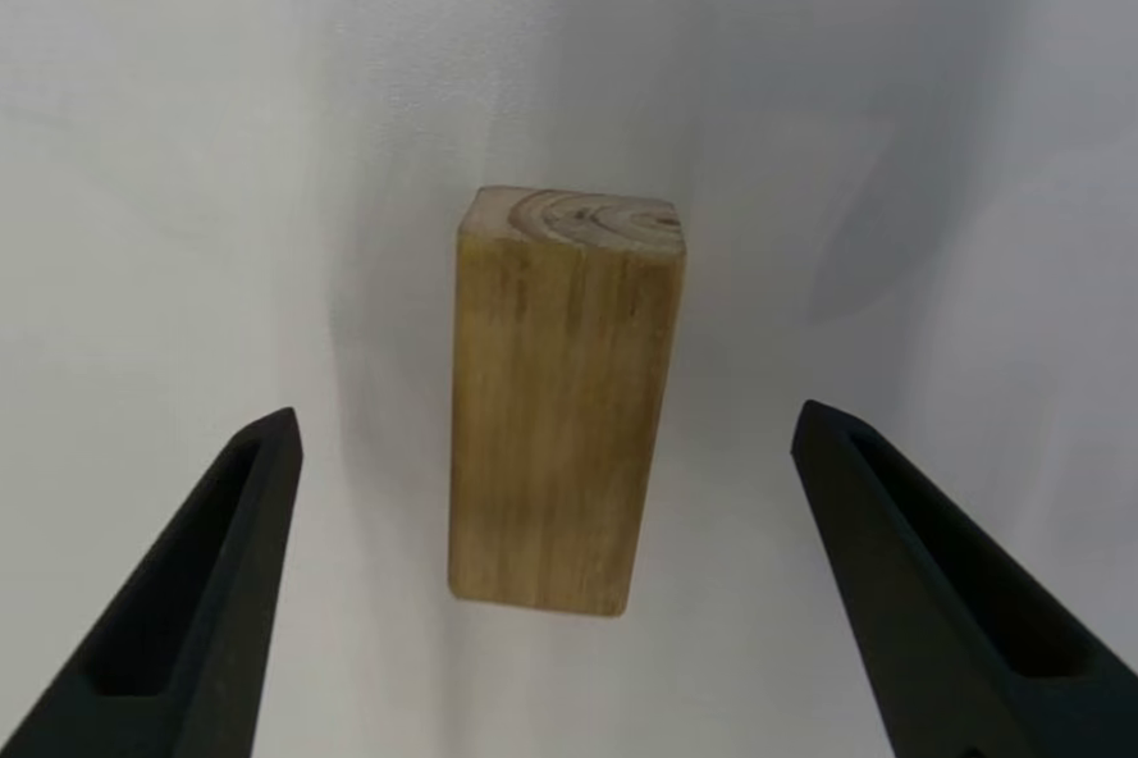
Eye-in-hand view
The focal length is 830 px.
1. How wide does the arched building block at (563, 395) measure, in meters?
roughly 0.028 meters
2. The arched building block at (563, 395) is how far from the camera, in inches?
Approximately 4.3 inches.
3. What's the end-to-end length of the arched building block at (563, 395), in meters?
It comes to about 0.062 meters.
